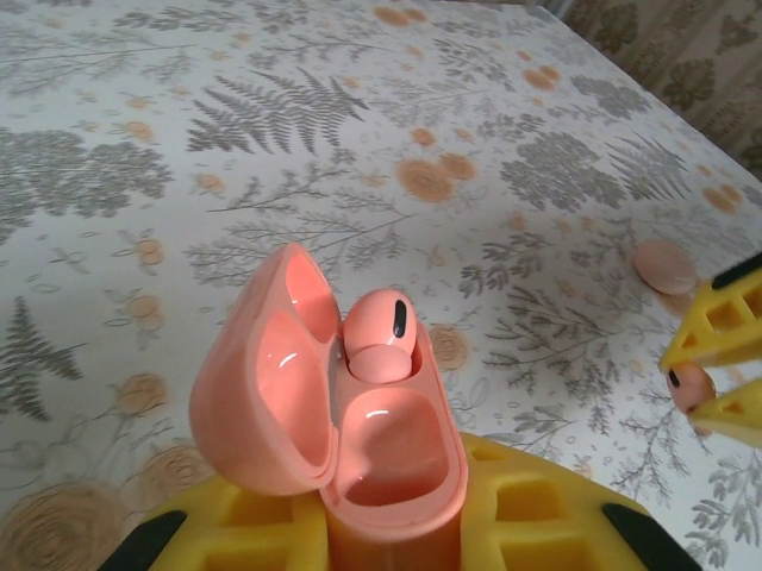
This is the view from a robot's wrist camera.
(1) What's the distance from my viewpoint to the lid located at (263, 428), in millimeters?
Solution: Roughly 51 mm.
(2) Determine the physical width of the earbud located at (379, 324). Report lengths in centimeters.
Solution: Somewhere near 1.4 cm.
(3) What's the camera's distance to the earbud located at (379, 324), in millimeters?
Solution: It's about 88 mm away.
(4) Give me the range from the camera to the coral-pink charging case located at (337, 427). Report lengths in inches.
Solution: It's roughly 2.8 in from the lens.
